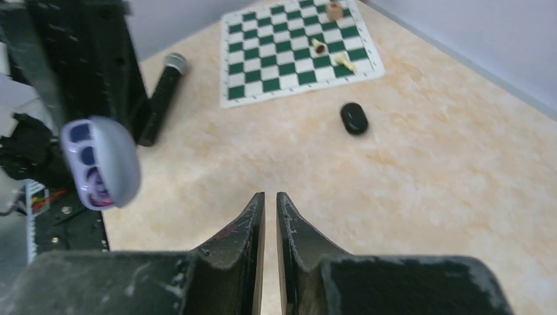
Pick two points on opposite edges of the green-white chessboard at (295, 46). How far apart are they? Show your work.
Real size ≈ 32.9 cm
Edges: (221, 62), (367, 32)
Size in pixels = √((367 - 221)² + (62 - 32)²) = 149 px
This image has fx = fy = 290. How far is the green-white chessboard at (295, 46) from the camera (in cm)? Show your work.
Distance = focal length × real size / size in pixels = 290 × 32.9 / 149 = 64.0 cm
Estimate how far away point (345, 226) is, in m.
0.413
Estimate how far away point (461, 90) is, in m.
0.496
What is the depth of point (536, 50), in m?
0.437
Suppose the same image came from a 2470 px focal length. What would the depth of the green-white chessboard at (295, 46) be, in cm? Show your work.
Distance = focal length × real size / size in pixels = 2470 × 32.9 / 149 = 545.4 cm
